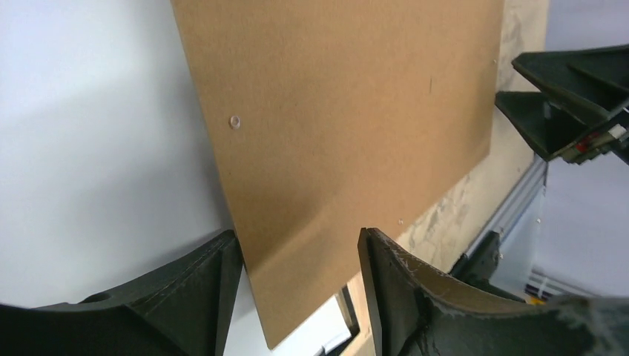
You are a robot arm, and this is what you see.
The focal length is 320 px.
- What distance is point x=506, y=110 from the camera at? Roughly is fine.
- 32 centimetres
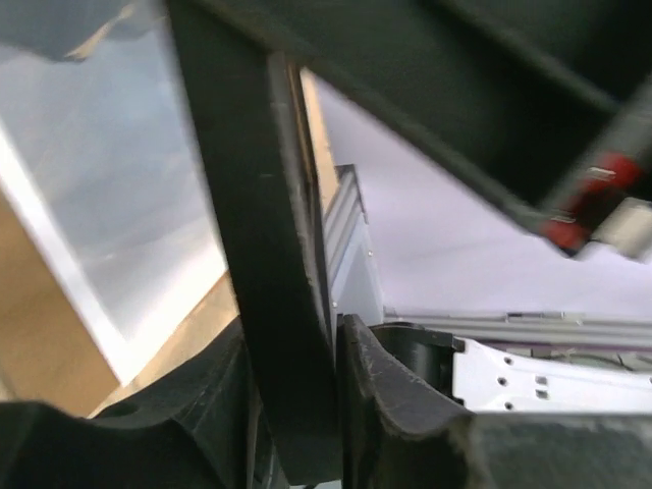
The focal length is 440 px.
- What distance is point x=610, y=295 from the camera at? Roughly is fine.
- 63 centimetres
